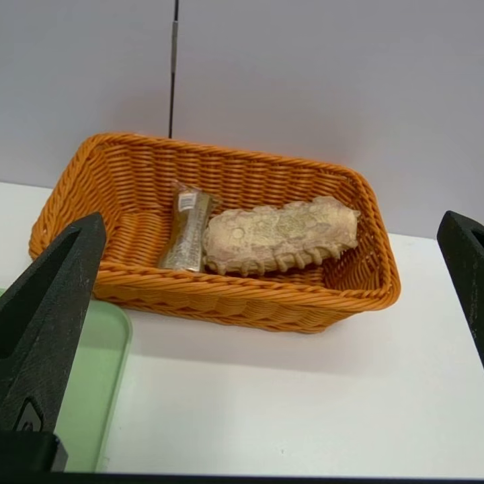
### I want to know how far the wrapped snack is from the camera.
about 41.4 centimetres

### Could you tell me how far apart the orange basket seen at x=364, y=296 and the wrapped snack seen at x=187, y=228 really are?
about 17.3 centimetres

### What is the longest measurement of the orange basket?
about 29.6 centimetres

